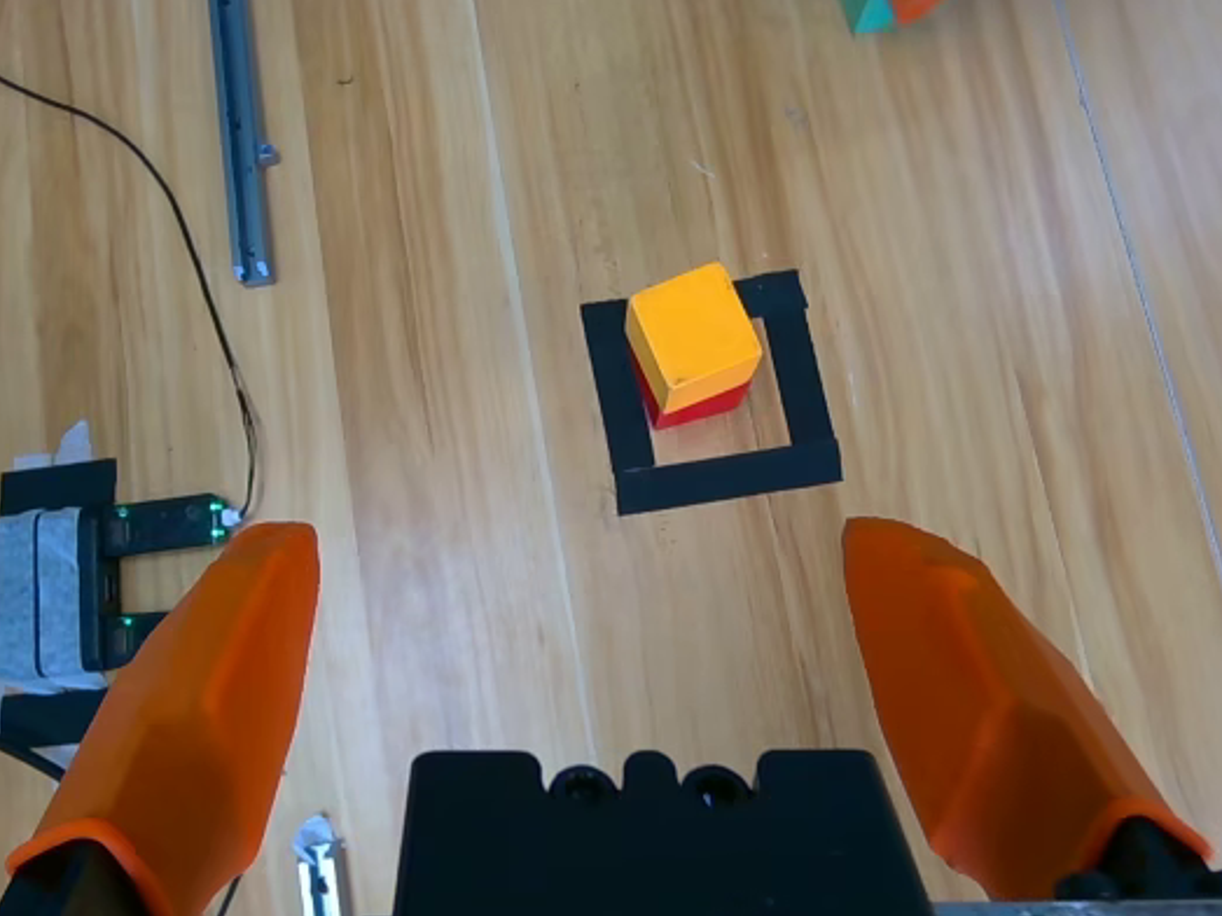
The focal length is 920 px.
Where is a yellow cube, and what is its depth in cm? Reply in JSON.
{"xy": [695, 339], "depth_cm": 34.3}
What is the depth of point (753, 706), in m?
0.398
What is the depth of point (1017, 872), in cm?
10.2
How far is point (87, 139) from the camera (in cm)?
45.7
